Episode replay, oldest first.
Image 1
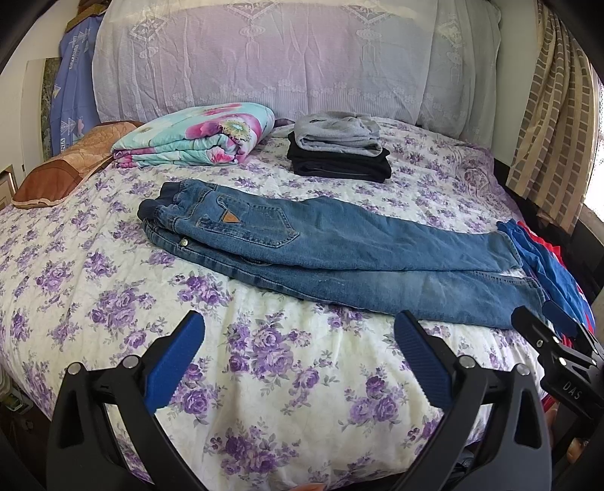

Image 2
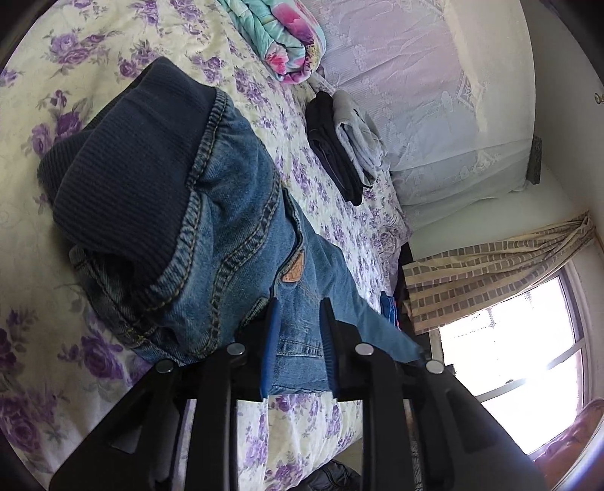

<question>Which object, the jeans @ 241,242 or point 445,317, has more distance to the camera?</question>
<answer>Point 445,317.</answer>
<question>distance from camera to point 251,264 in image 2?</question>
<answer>Approx. 9.9cm.</answer>
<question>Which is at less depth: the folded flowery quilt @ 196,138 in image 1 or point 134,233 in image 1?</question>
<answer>Point 134,233 in image 1.</answer>
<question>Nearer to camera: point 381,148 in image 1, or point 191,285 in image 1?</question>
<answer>Point 191,285 in image 1.</answer>
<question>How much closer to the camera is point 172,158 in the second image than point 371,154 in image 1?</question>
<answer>48.3cm.</answer>
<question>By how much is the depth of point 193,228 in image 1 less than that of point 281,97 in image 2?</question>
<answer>8.5cm.</answer>
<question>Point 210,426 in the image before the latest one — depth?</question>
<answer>Approx. 12.5cm.</answer>
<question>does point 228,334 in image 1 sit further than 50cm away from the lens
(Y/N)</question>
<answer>N.</answer>
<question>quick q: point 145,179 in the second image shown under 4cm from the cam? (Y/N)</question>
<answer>N.</answer>
